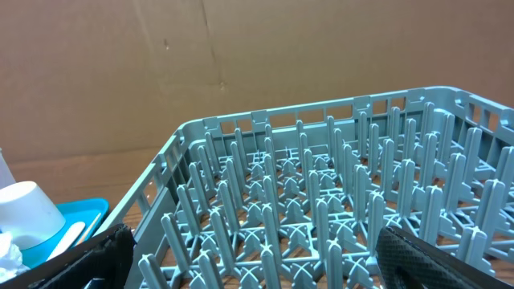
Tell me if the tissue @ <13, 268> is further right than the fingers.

no

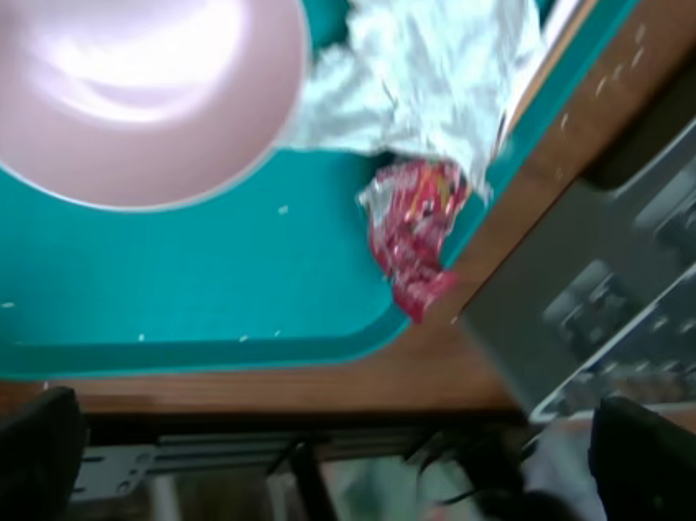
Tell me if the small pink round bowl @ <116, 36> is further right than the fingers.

no

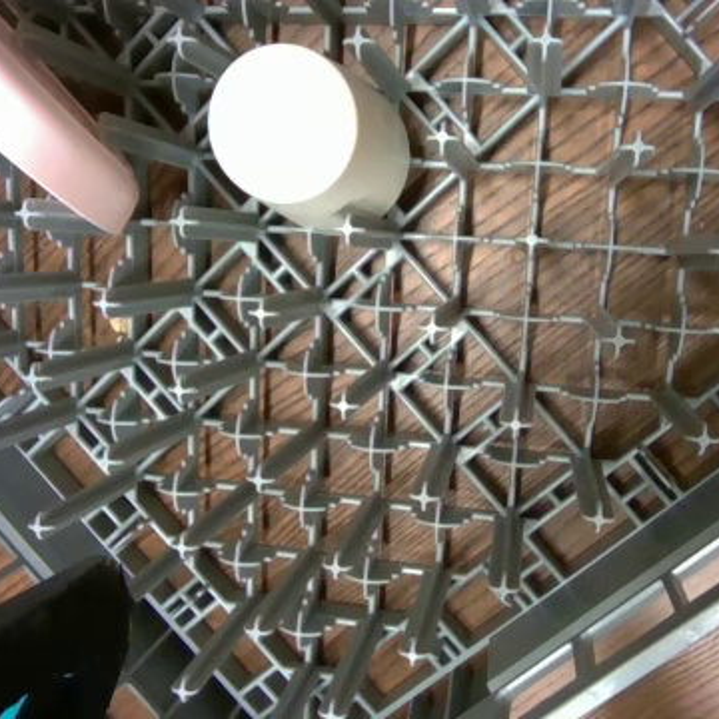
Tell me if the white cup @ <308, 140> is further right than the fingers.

no

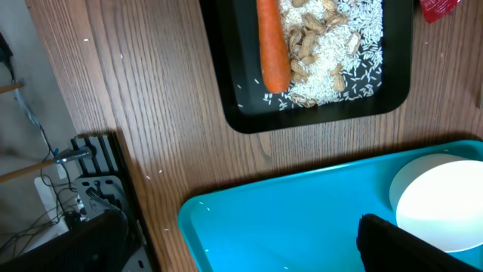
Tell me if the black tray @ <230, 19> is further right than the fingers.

no

